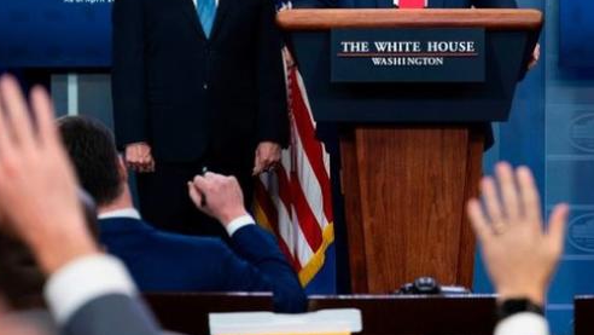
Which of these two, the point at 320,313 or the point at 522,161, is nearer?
the point at 320,313

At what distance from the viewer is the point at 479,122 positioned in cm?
460

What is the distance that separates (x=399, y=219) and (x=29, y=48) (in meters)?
2.82

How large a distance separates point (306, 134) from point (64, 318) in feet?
16.0

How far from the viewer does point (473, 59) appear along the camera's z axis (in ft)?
14.7

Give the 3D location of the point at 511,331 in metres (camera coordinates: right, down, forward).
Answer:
(0.25, 0.19, 1.90)

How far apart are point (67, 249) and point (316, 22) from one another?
3.13 m

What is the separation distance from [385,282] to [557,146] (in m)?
3.15

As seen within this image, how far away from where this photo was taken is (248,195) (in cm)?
607

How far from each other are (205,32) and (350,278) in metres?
1.42

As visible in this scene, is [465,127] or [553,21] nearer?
[465,127]

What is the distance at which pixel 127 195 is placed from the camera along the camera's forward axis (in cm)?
347

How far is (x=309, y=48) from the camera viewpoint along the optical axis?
4.56 m

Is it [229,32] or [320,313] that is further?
[229,32]

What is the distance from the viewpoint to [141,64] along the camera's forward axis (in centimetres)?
596

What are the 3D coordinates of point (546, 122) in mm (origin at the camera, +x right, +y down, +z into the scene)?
(1137, -203, 7541)

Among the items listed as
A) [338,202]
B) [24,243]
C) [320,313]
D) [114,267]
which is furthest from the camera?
[338,202]

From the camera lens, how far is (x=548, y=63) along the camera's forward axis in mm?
7462

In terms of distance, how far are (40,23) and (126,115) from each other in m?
1.22

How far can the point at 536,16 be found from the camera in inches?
174

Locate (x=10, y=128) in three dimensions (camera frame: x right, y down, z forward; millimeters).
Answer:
(-233, -32, 1371)

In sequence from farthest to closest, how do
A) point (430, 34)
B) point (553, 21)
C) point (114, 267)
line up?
point (553, 21), point (430, 34), point (114, 267)

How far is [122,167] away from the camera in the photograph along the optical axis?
3430mm
